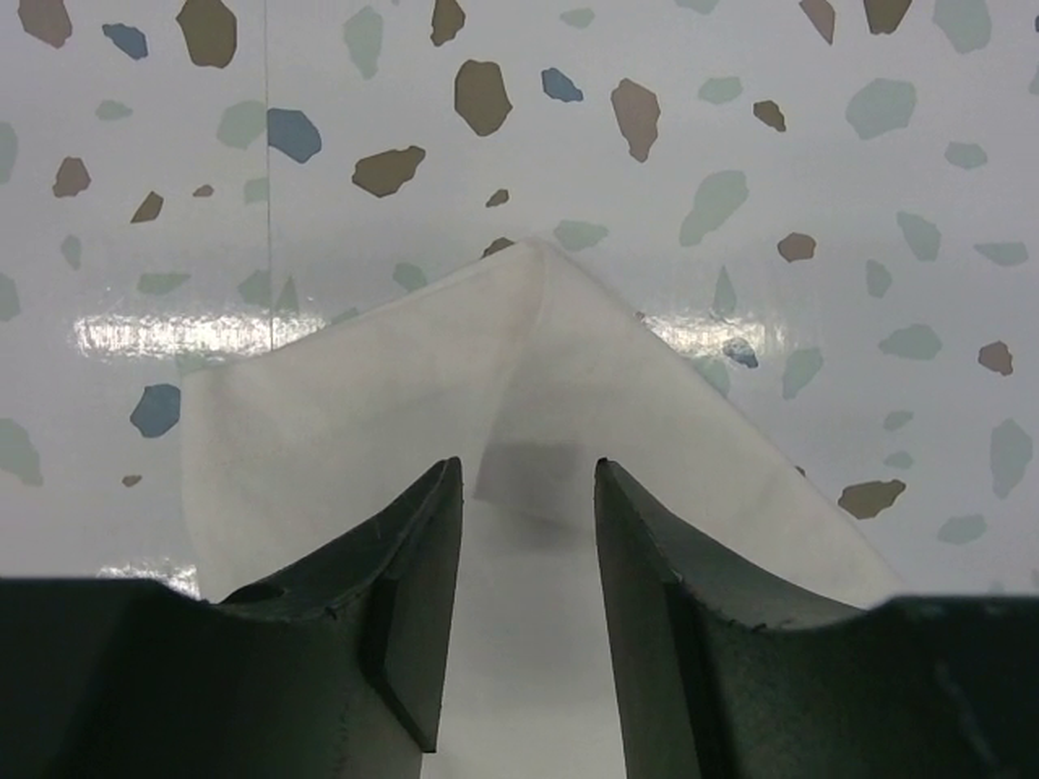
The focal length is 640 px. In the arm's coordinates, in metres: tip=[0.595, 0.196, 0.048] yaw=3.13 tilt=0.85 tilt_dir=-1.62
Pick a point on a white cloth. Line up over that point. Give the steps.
White cloth: pixel (513, 369)
Going straight down, the gripper lands at: (524, 462)
Error right in the picture ≈ -0.002 m
Error up in the picture ≈ 0.026 m
Picture right, in the arm's axes = (cos(yaw), sin(yaw)) = (cos(3.13), sin(3.13)) = (-1.000, 0.012)
Picture up, in the arm's axes = (-sin(yaw), cos(yaw)) = (-0.012, -1.000)
Move = error right · picture right + error up · picture up = -0.002 · (-1.000, 0.012) + 0.026 · (-0.012, -1.000) = (0.002, -0.026) m
Target = tip + move = (0.595, 0.196) + (0.002, -0.026) = (0.597, 0.170) m
Length of the move = √(0.002² + (-0.026)²) = 0.026 m
Already lined up (within 0.02 m)? 0.026 ≥ 0.02, so no
